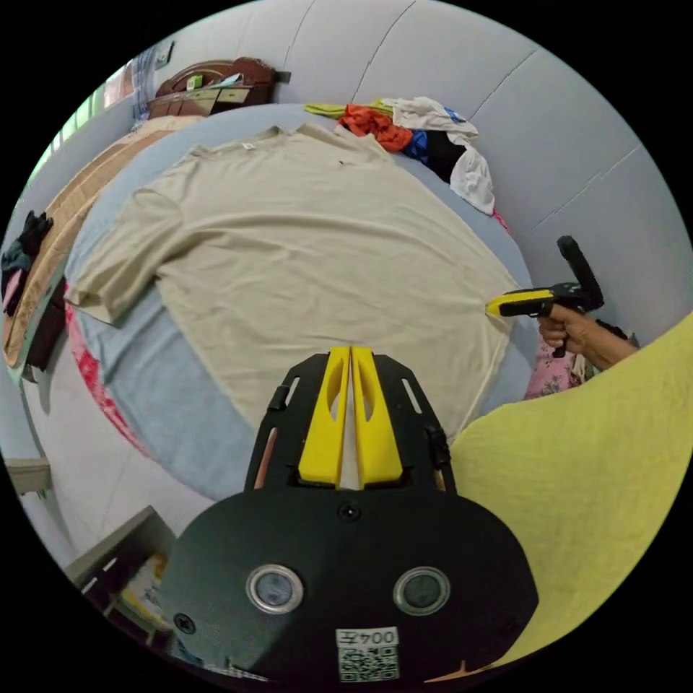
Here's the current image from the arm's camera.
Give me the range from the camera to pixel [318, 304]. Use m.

Pixel [318, 304] sits about 0.266 m away.

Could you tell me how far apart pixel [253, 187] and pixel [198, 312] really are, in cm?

Looks like 27.7 cm.

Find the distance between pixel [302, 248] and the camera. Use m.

Around 0.281 m.

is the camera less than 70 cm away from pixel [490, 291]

Yes

